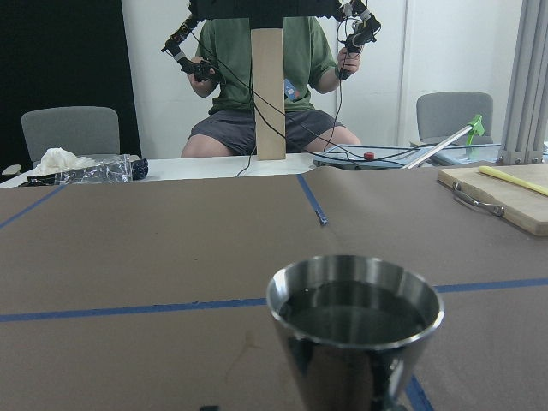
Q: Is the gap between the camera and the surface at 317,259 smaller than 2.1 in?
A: no
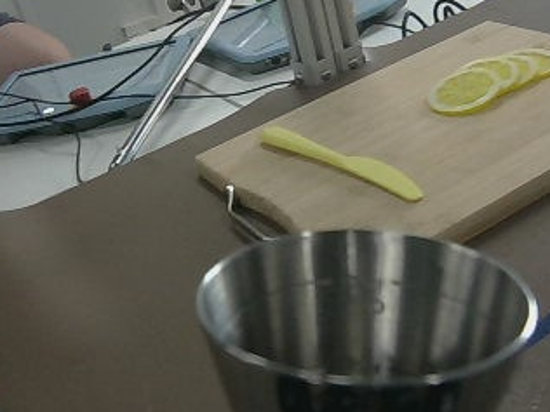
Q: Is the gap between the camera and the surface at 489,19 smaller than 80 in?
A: yes
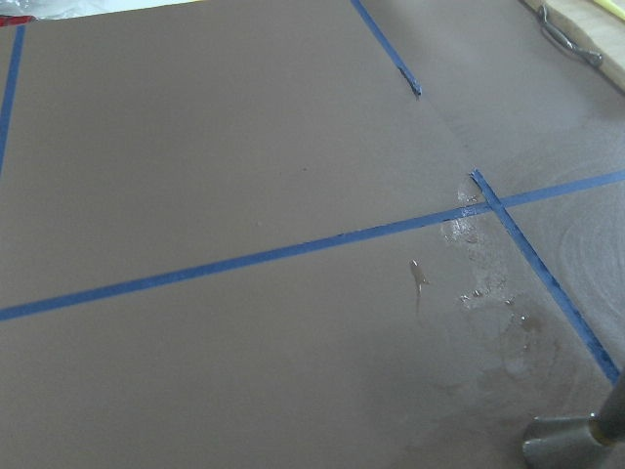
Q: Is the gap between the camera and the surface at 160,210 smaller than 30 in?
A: yes
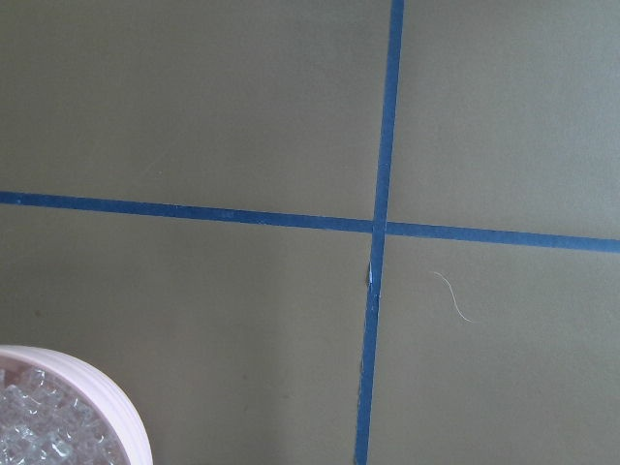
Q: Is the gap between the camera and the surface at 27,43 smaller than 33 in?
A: yes
